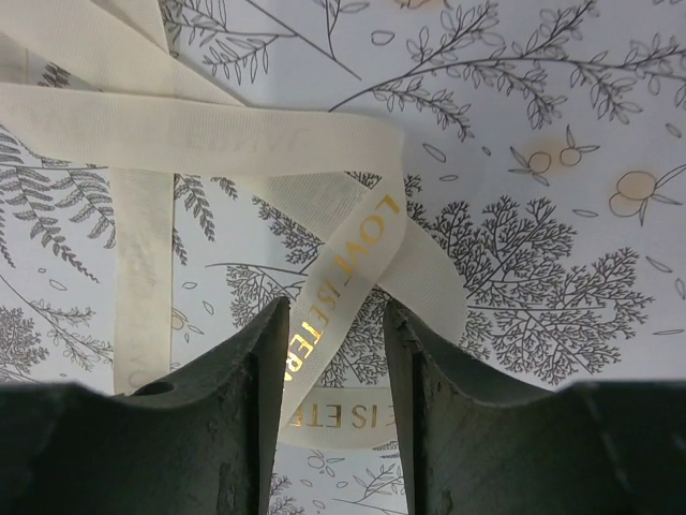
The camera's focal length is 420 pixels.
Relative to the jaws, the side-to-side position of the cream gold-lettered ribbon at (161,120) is six centimetres left.
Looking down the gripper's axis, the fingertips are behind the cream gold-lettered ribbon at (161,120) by five centimetres.
